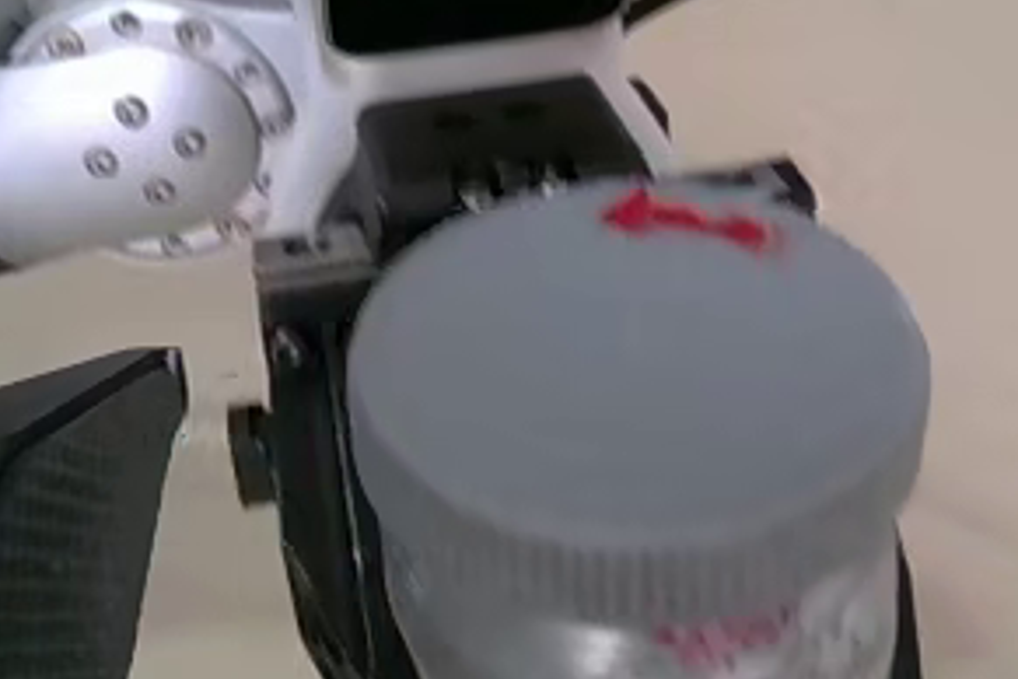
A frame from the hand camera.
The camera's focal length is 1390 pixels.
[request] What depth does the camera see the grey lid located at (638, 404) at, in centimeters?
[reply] Approximately 10.4 cm.
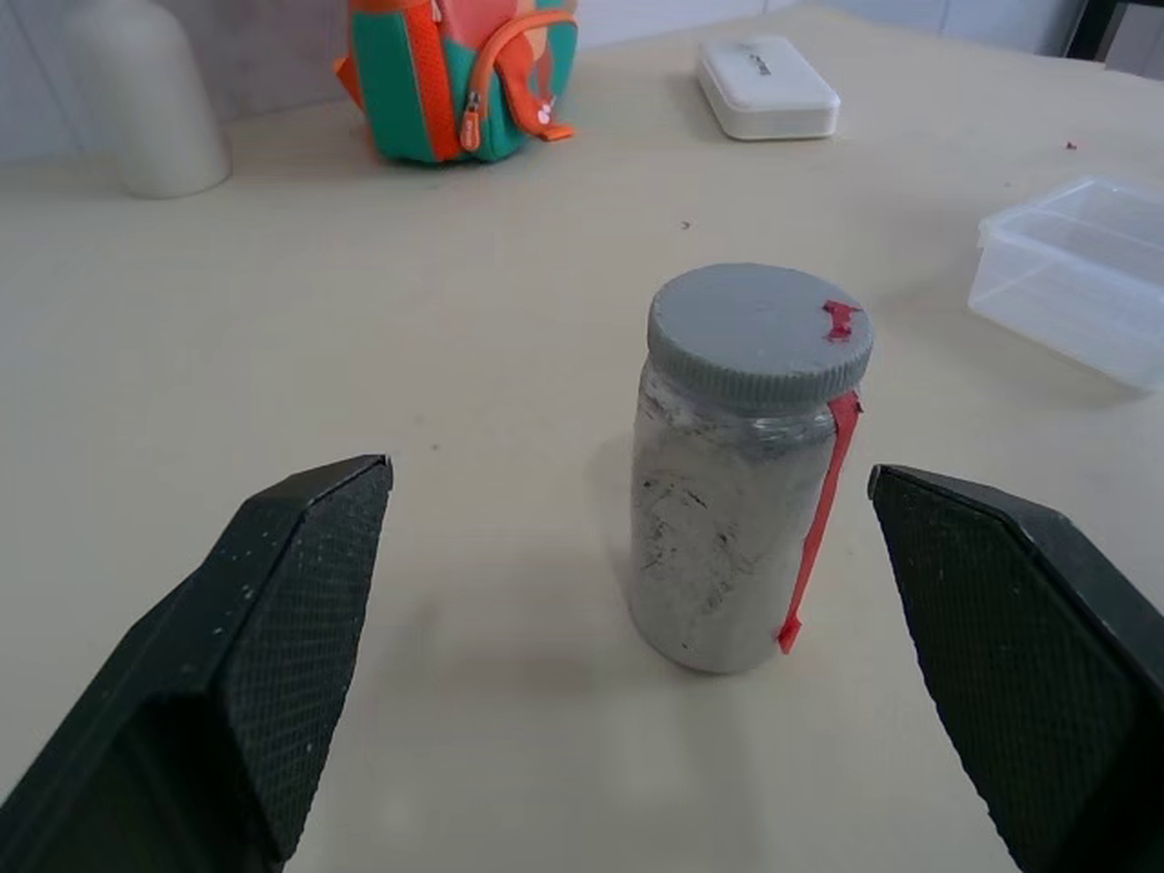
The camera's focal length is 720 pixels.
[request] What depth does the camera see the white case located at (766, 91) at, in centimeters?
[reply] Approximately 55.3 cm.
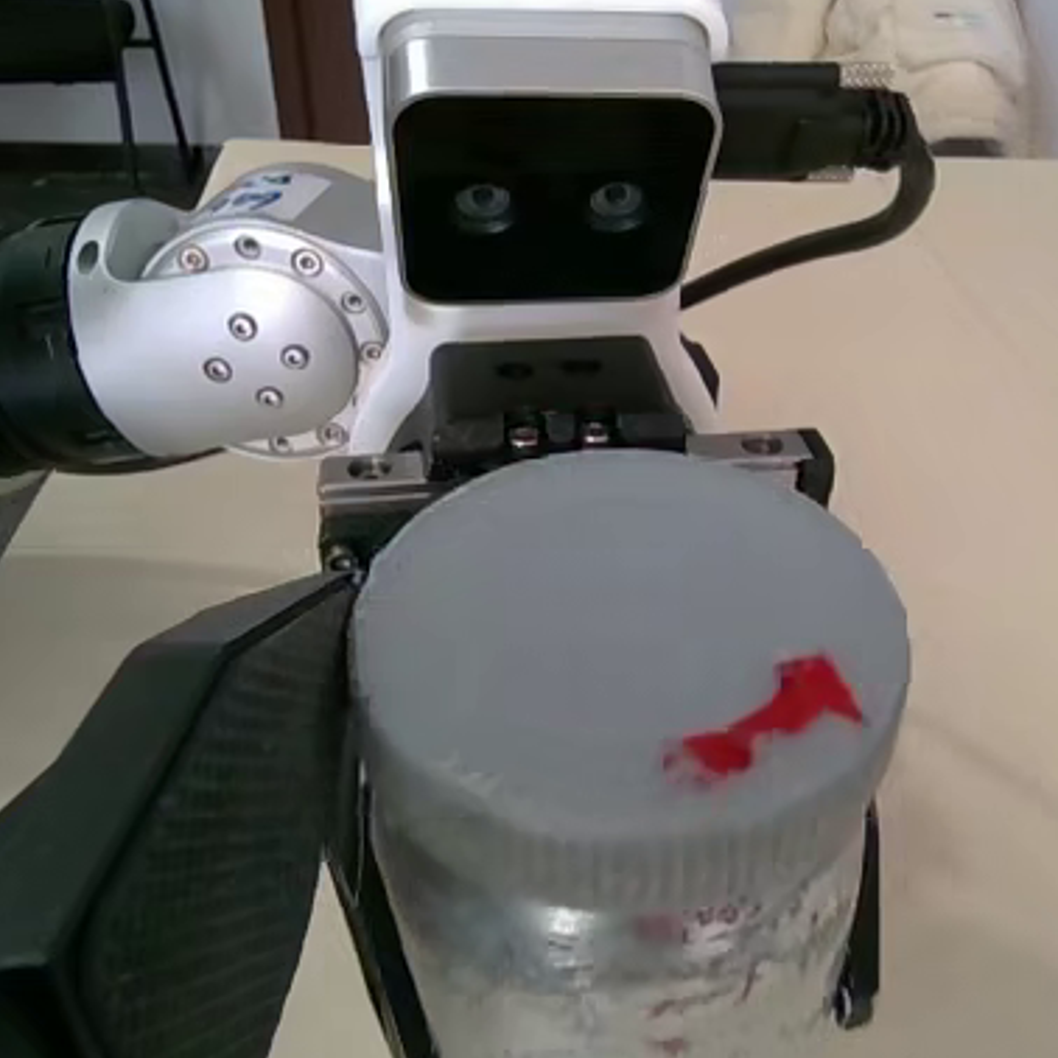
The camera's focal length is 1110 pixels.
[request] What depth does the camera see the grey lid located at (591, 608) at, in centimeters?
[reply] Approximately 9.2 cm.
